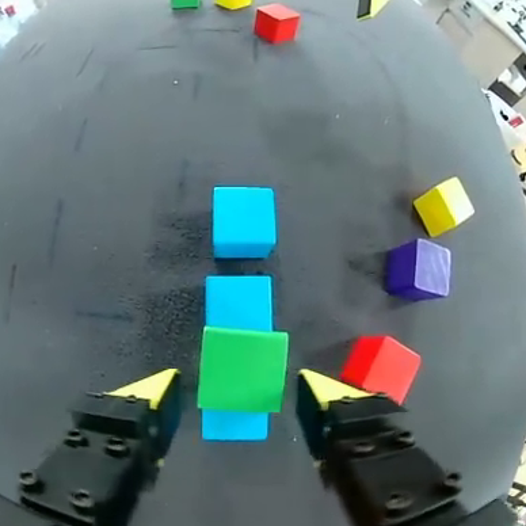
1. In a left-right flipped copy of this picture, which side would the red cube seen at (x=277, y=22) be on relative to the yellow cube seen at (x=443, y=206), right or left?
right
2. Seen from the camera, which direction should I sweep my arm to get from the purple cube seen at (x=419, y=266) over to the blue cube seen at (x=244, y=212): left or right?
left
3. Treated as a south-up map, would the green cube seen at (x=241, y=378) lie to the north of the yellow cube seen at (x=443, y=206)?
yes
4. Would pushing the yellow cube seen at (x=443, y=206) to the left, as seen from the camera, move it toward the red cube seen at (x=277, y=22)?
yes
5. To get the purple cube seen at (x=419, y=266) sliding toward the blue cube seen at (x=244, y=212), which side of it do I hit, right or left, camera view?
right
